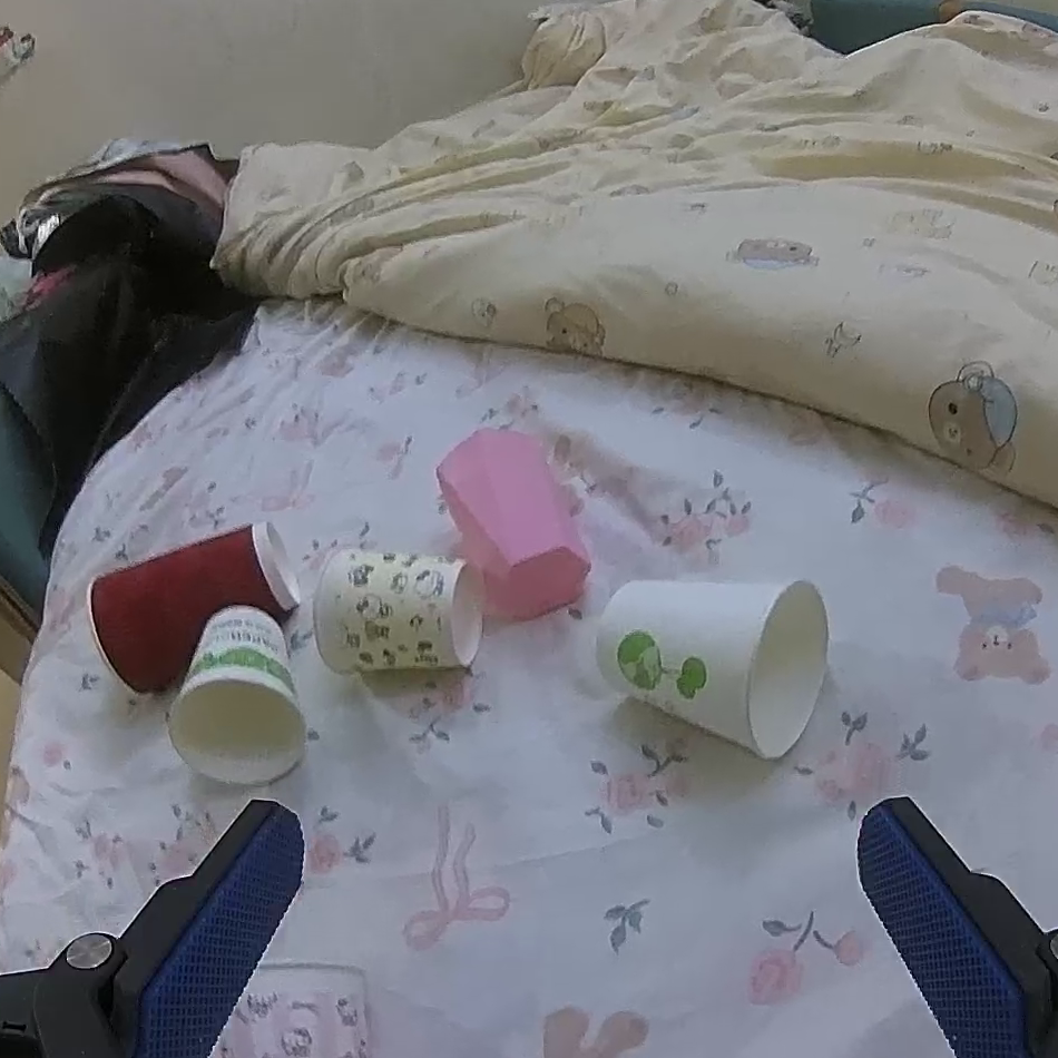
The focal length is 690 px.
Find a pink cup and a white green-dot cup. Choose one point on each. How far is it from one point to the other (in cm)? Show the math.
Pink cup: pixel (505, 501), depth ~ 35.0 cm
White green-dot cup: pixel (727, 657), depth ~ 24.4 cm
Gap across the image ~ 11.8 cm
Depth gap = 35.0 - 24.4 = 10.6 cm
Distance = sqrt(gap across the image**2 + depth gap**2) = sqrt(11.8**2 + 10.6**2) = 15.9 cm
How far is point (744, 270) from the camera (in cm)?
37.9
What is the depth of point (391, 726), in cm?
33.6
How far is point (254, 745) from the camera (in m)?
0.321
